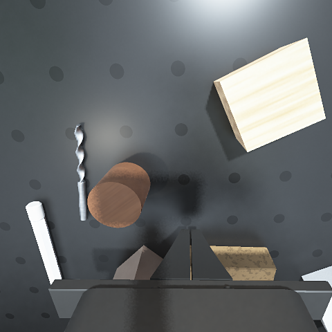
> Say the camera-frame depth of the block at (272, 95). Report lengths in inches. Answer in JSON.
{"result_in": 3.6}
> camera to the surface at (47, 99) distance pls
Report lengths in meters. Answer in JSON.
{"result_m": 0.134}
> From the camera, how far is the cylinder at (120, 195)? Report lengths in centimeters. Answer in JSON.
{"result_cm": 12.0}
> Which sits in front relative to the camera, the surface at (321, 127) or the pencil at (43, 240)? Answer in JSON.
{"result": "surface at (321, 127)"}
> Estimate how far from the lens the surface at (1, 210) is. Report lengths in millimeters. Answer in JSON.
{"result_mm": 171}
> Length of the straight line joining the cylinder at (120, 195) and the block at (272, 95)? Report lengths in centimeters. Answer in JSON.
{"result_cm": 9.4}
